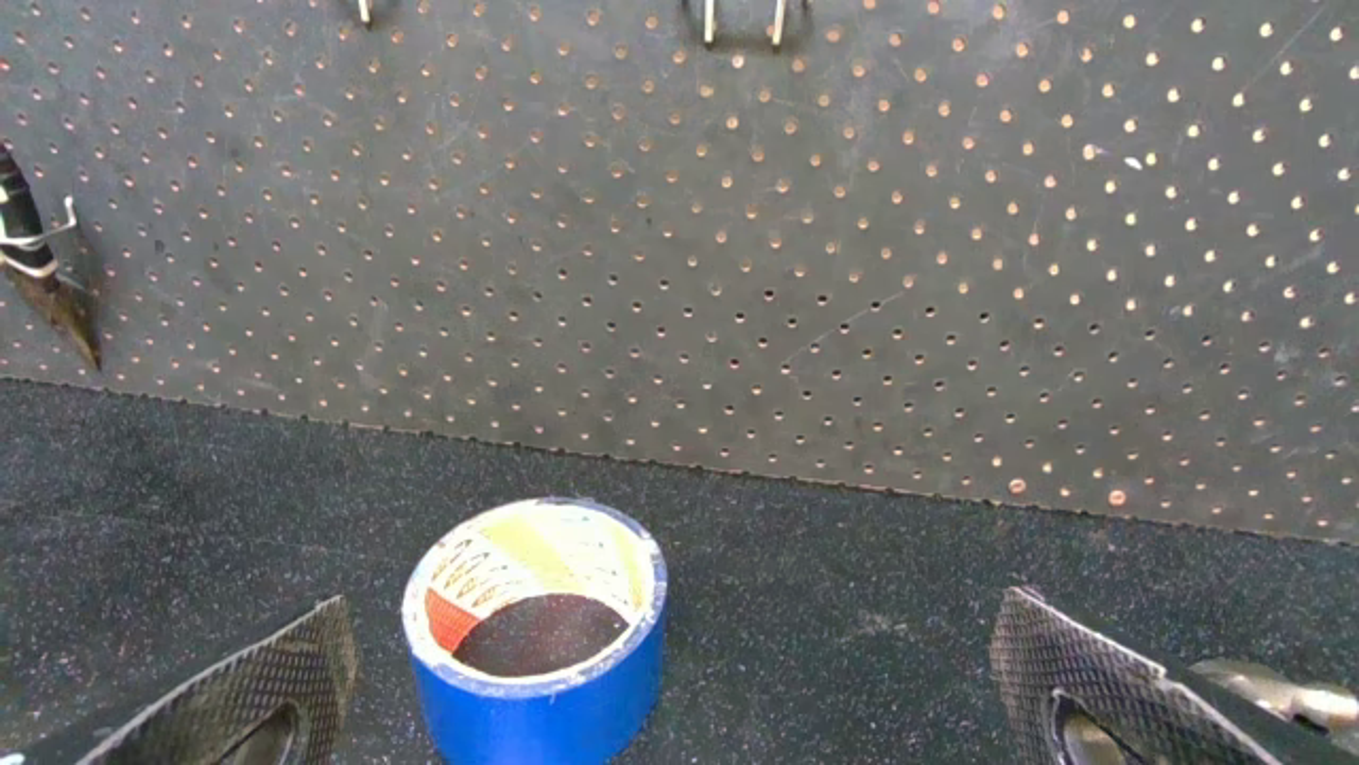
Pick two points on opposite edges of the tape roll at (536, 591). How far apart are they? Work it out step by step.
Actual size ≈ 8.3 cm
Edges: (406, 632), (661, 632)
Size in pixels = 661 − 406 = 255 px
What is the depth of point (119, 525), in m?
0.324
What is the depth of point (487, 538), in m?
0.273
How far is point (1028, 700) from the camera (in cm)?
9.0
